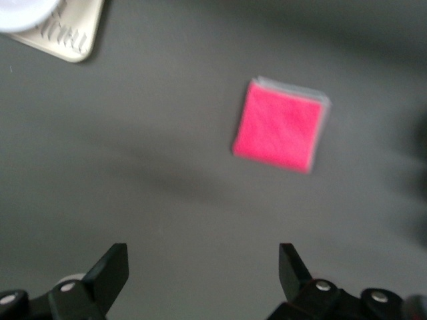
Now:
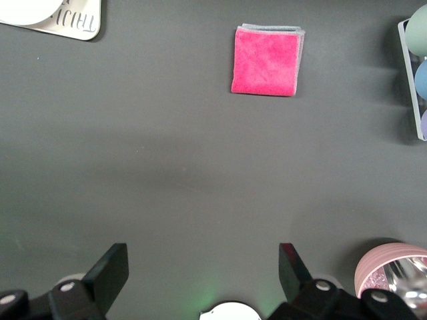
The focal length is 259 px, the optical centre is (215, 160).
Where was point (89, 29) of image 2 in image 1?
[79, 50]
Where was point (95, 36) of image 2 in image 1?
[84, 59]
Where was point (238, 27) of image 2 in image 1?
[253, 80]
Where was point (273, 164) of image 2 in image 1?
[267, 243]
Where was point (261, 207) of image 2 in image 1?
[244, 289]
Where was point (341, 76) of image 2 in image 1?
[364, 158]
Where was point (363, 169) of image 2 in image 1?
[373, 268]
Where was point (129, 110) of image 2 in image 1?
[108, 149]
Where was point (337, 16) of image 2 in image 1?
[370, 91]
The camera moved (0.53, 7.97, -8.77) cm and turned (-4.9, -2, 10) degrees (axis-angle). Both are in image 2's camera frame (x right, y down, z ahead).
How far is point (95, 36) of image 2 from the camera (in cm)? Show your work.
In image 1: (84, 59)
Lens distortion: small
With the camera's turn undone = (84, 59) rotated by (4.9, 2, -10) degrees = (73, 59)
Shift in y = 59 - 36 = 23 px
Pixels from centre = 59 - 160 = -101 px
Depth = (focal length * move down - pixels from centre * move ahead) / shift = (259 * 7.97 - (-101) * (-8.77)) / 23 = (2064.23 - 885.77) / 23 = 1178.46 / 23 = 51.2 cm
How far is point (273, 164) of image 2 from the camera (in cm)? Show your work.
In image 1: (267, 243)
Lens distortion: small
With the camera's turn undone = (267, 243) rotated by (4.9, 2, -10) degrees = (287, 209)
Shift in y = 209 - 164 = 45 px
Pixels from centre = 209 - 160 = 49 px
Depth = (focal length * move down - pixels from centre * move ahead) / shift = (259 * 7.97 - 49 * (-8.77)) / 45 = (2064.23 - (-429.73)) / 45 = 2493.96 / 45 = 55.4 cm
